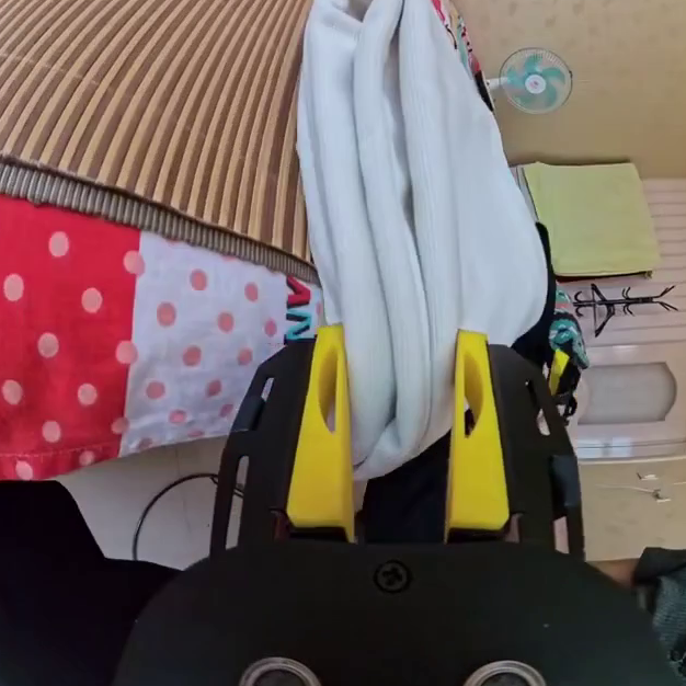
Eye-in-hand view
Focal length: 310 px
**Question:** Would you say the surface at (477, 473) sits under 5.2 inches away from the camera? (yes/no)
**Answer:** yes

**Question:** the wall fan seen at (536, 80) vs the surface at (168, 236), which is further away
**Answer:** wall fan seen at (536, 80)

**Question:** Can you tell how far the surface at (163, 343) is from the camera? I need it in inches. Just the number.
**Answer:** 4.9

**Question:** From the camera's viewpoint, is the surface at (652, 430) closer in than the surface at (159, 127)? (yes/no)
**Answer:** no

